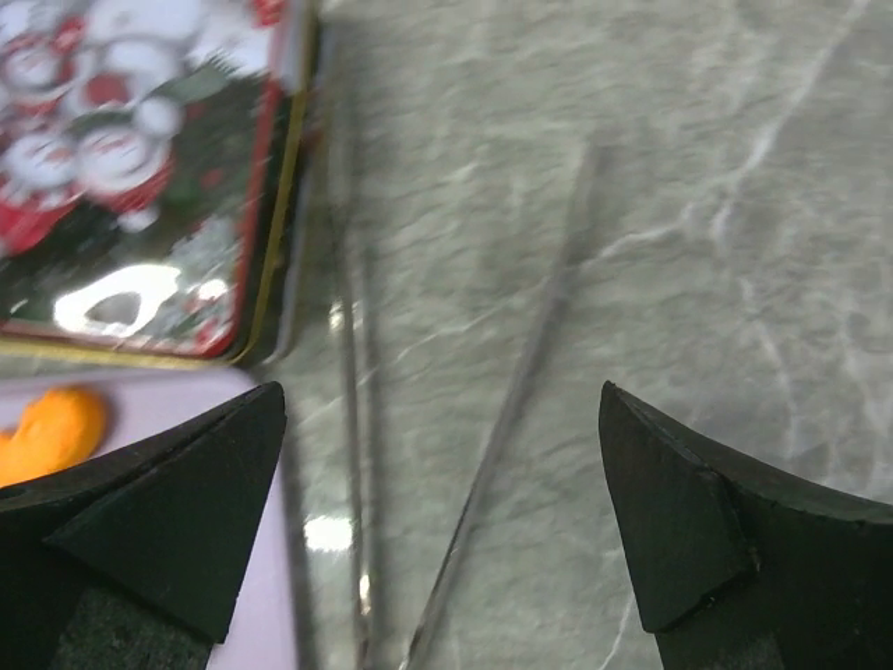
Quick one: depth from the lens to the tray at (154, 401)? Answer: 0.256 m
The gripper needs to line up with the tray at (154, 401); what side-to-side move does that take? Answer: 0.137 m left
